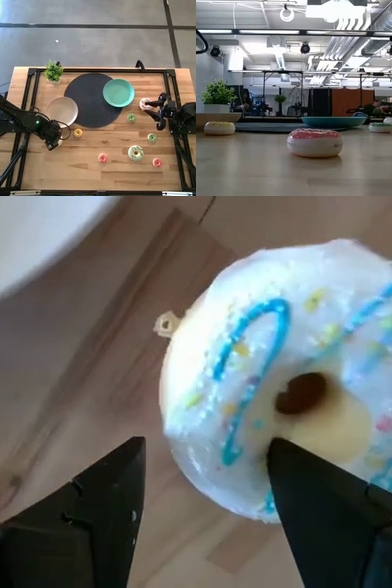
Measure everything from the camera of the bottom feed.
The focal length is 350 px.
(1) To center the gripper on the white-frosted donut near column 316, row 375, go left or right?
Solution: Right
